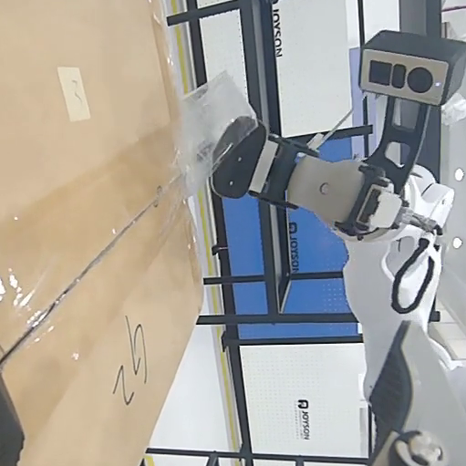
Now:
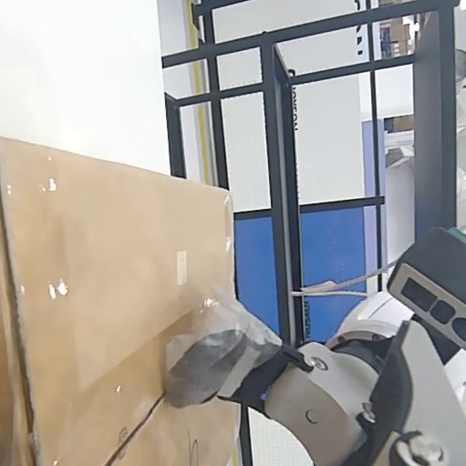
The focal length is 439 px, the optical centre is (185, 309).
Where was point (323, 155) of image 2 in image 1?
[308, 84]
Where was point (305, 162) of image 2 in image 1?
[288, 93]
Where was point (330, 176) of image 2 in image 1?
[316, 108]
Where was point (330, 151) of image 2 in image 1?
[317, 80]
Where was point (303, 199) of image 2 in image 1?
[289, 132]
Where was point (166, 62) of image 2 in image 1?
out of view
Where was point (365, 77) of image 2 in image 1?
out of view
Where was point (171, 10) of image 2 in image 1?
out of view
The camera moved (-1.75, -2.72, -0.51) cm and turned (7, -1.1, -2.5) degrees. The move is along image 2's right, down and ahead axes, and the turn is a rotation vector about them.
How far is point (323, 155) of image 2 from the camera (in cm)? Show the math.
In image 1: (308, 84)
Lens distortion: small
Corrected for the turn = (308, 84) rotated by (-7, 1.1, 2.5) degrees = (319, 152)
Disparity in x = 319 − 323 = -4 px, too small to triangulate
Estimated depth ≈ 296.0 cm
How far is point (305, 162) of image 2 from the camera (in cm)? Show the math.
In image 1: (288, 93)
Lens distortion: small
Corrected for the turn = (288, 93) rotated by (-7, 1.1, 2.5) degrees = (299, 160)
Disparity in x = 299 − 305 = -6 px, too small to triangulate
Estimated depth ≈ 301.0 cm
